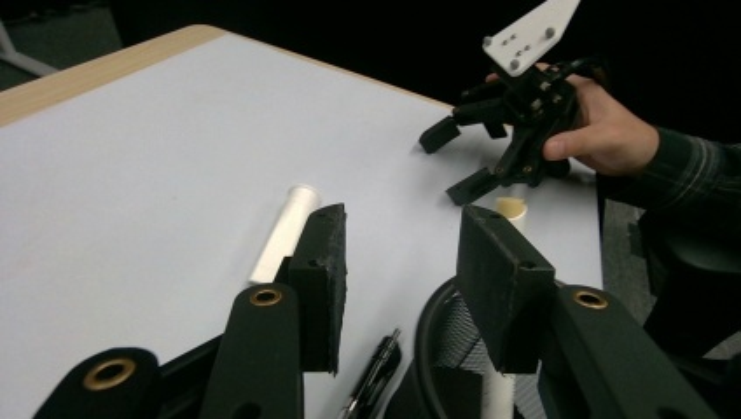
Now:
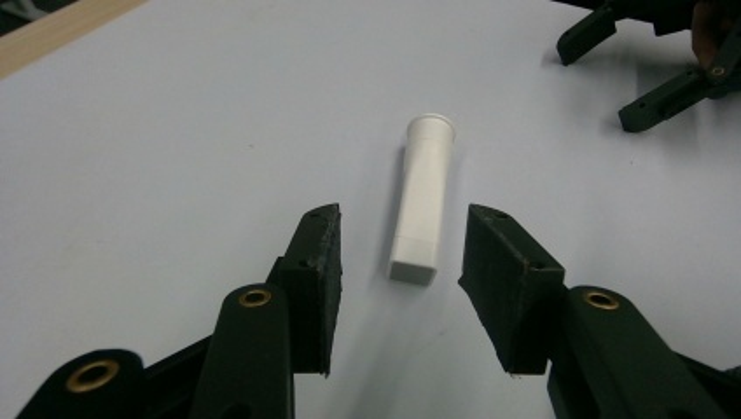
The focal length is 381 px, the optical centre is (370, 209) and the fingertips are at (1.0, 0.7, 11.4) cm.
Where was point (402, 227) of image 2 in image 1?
[262, 259]
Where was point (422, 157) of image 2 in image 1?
[287, 214]
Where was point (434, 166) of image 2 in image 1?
[295, 221]
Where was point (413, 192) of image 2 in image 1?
[275, 237]
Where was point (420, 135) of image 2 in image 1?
[290, 199]
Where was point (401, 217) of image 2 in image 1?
[263, 253]
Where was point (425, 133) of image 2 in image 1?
[295, 198]
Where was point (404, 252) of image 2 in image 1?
[259, 275]
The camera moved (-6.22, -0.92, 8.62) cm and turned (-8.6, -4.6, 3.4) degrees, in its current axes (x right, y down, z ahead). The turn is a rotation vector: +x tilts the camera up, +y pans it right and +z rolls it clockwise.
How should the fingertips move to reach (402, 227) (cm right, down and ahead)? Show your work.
Match in image 1: (262, 259)
Lens distortion: small
Corrected for the turn = (262, 259) rotated by (8.6, 4.6, -3.4) degrees = (297, 206)
Shift in x = 297 - 402 = -105 px
Pixels from centre = 297 - 370 = -73 px
Depth = (focal length * move right - pixels from centre * move ahead) / shift = (381 * (-6.22) - (-73) * 8.62) / (-105) = (-2369.82 - (-629.26)) / (-105) = -1740.56 / (-105) = 16.6 cm
Right of the camera = (x - centre x) * depth / focal length = (402 - 370) * 16.6 / 381 = 1.4 cm
Down from the camera = (y - centre y) * depth / focal length = (227 - 209) * 16.6 / 381 = 0.8 cm
Offset = (right, down, depth) - fingertips = (1.4, 0.8, 16.6) - (1.0, 0.7, 11.4) = (0.4, 0.1, 5.2) cm
Would closing now pinch that exact spot? no
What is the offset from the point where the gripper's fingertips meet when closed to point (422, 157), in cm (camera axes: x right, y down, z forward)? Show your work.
Match in image 1: (287, 214)
Lens distortion: small
Corrected for the turn = (287, 214) rotated by (8.6, 4.6, -3.4) degrees = (317, 161)
Shift in x = 317 - 422 = -105 px
Pixels from centre = 317 - 370 = -53 px
Depth = (focal length * move right - pixels from centre * move ahead) / shift = (381 * (-6.22) - (-53) * 8.62) / (-105) = (-2369.82 - (-456.86)) / (-105) = -1912.96 / (-105) = 18.2 cm
Right of the camera = (x - centre x) * depth / focal length = (422 - 370) * 18.2 / 381 = 2.5 cm
Down from the camera = (y - centre y) * depth / focal length = (157 - 209) * 18.2 / 381 = -2.5 cm
Offset = (right, down, depth) - fingertips = (2.5, -2.5, 18.2) - (1.0, 0.7, 11.4) = (1.5, -3.2, 6.8) cm
Would closing now pinch that exact spot? no
